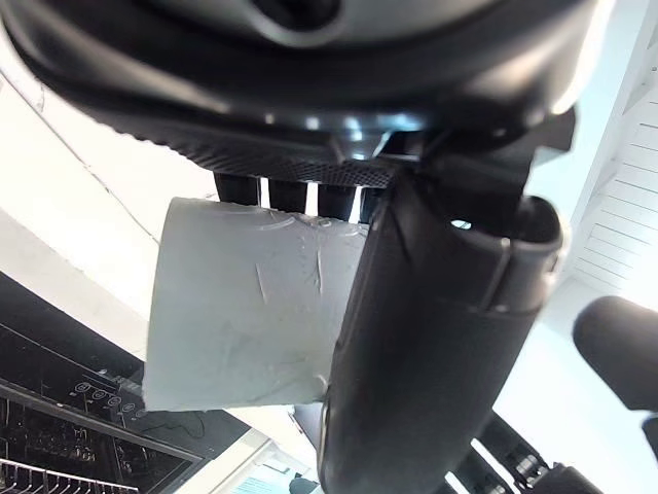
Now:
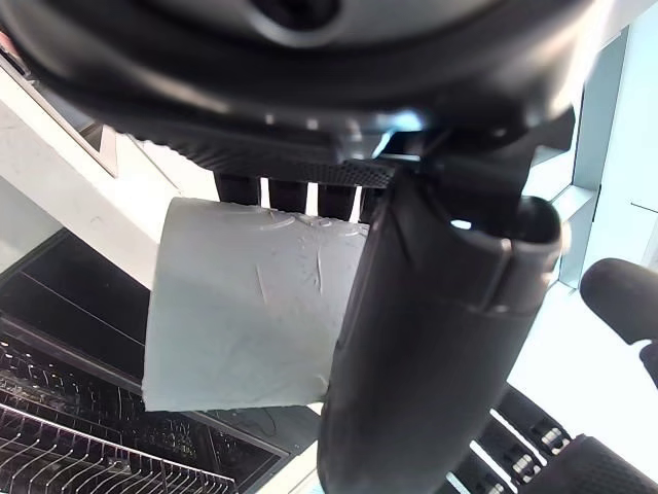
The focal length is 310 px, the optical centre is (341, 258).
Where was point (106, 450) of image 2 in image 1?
out of view
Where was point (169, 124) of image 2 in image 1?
on the gripper
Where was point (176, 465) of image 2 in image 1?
[63, 476]
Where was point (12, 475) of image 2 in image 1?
out of view
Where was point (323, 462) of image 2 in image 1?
on the gripper
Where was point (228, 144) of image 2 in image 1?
on the gripper
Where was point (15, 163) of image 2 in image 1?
out of view
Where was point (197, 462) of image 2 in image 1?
[92, 472]
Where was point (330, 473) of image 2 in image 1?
on the gripper
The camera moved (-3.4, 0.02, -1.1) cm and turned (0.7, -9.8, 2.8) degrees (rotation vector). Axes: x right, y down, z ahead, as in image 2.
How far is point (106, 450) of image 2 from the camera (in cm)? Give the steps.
Same point in image 1: out of view, so can't triangulate
Depth by eye: about 43.8 cm
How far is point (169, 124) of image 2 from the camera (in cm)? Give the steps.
Same point in image 1: it moves with the camera, so can't triangulate
Depth by eye: about 5.5 cm
